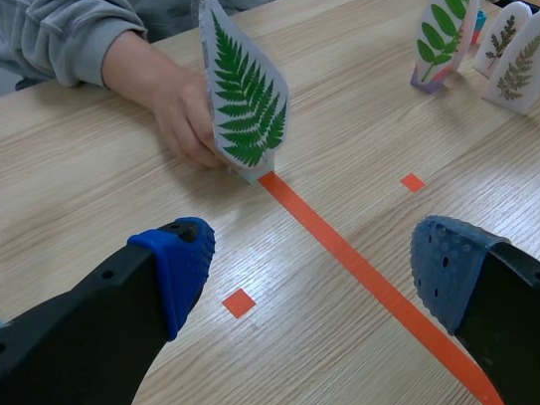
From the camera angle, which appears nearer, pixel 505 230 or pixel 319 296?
pixel 319 296

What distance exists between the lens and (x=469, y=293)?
100 millimetres

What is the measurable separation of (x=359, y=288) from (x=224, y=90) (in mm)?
199

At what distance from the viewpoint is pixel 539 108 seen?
48.3 centimetres

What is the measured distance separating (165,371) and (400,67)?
0.47 meters

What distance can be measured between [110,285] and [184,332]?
236mm

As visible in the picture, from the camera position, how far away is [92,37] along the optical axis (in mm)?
439

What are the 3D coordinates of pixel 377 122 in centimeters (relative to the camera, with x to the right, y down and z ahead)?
(12.7, -9.4, 46.2)

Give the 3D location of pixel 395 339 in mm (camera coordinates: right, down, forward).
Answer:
(99, 109, 300)

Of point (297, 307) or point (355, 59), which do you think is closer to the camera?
point (297, 307)

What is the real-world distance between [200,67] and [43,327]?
0.50m

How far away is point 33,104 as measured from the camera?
473mm

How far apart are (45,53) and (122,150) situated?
150 mm

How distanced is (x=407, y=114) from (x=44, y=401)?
476 millimetres

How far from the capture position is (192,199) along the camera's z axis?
15.24 inches

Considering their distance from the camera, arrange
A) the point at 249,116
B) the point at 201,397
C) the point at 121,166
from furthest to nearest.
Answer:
1. the point at 121,166
2. the point at 249,116
3. the point at 201,397

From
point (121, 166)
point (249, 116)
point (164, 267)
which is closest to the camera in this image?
point (164, 267)

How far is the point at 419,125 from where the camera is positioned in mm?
461

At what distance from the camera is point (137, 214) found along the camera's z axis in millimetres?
375

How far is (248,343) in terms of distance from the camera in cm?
29.8

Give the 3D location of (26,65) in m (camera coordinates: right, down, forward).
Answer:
(-0.296, -0.167, 0.487)

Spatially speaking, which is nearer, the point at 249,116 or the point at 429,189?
the point at 249,116

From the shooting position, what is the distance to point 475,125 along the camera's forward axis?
0.46 m
